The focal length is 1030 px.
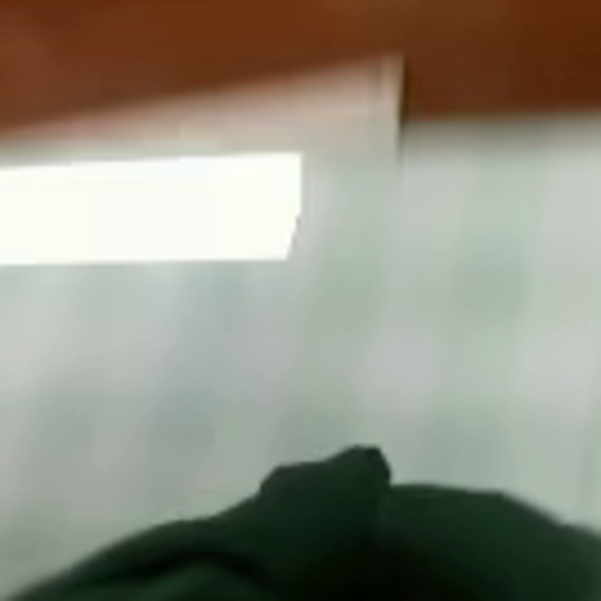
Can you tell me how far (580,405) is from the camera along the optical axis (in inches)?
19.12

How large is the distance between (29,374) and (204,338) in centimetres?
11.6

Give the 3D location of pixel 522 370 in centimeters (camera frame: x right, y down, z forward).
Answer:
(10.9, 3.4, 50.4)

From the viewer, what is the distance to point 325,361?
54.6cm

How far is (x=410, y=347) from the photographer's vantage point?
1.743 ft

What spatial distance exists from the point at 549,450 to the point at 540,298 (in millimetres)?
80

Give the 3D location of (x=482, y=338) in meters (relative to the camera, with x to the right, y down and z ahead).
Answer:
(0.091, 0.019, 0.519)

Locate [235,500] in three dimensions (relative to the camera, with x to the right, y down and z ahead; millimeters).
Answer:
(-34, 104, 529)

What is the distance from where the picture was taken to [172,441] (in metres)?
0.56

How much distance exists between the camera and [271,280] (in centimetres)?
58.1

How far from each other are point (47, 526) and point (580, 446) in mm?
291

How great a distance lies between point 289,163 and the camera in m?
0.63

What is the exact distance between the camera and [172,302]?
598 mm

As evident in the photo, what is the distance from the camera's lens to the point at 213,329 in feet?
1.90

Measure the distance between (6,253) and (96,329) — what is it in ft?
0.33

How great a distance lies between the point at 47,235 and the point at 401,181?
232mm

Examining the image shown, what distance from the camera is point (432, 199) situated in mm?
566

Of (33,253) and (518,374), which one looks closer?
(518,374)

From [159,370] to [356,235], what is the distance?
0.439 feet
